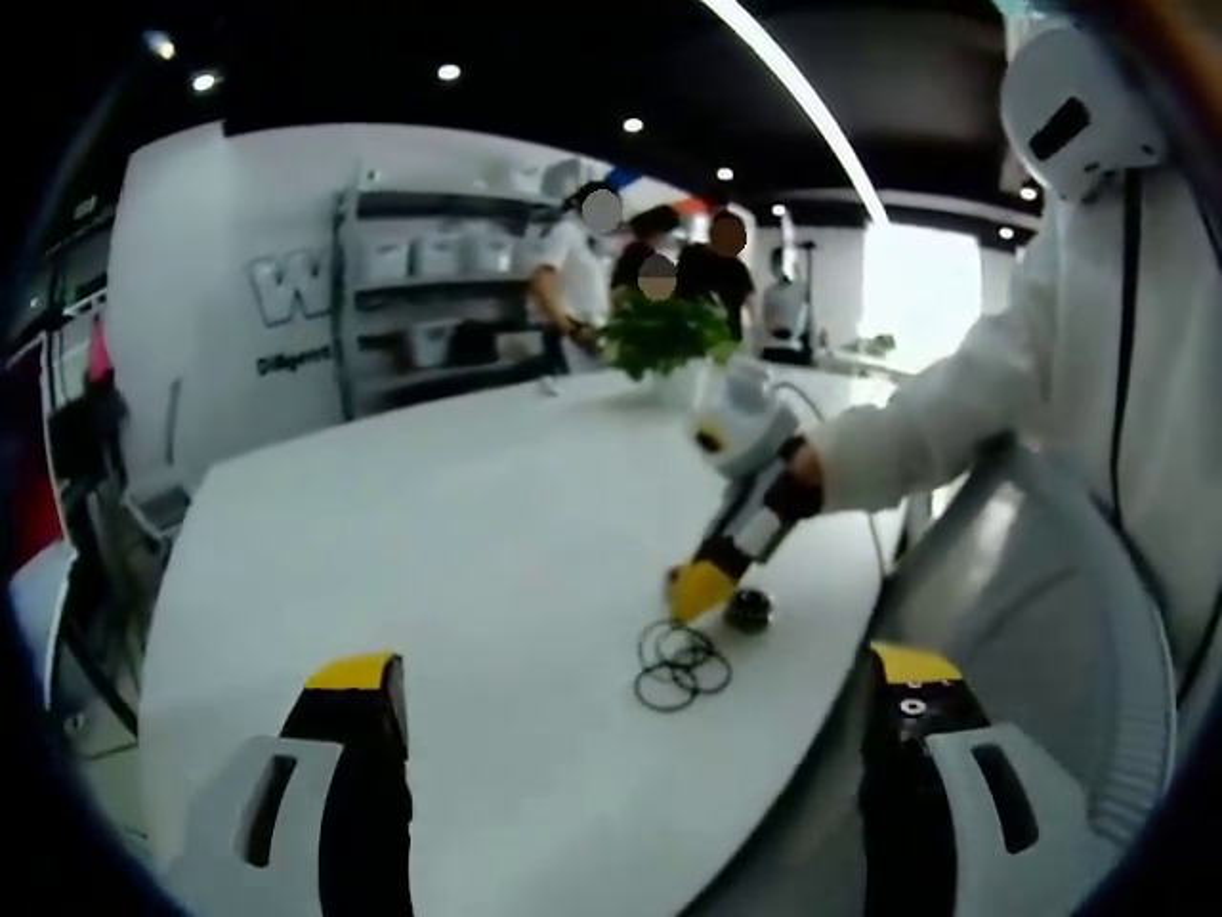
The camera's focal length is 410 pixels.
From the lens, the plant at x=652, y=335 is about 0.914 m away.
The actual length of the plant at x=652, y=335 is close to 0.304 m.
